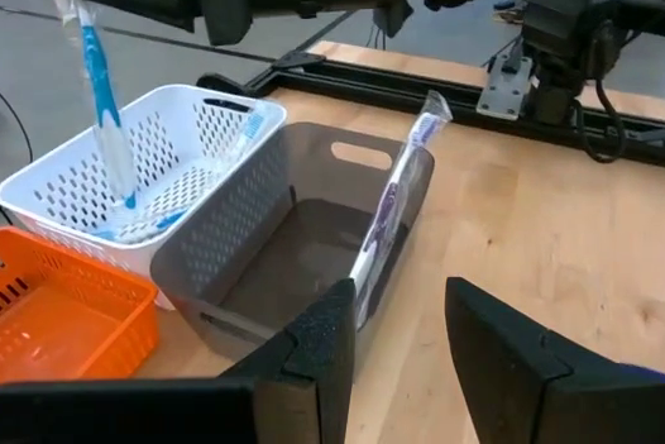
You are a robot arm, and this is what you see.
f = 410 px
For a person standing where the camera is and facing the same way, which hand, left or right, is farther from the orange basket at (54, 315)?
Right

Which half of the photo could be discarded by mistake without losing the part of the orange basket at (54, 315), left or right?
Right

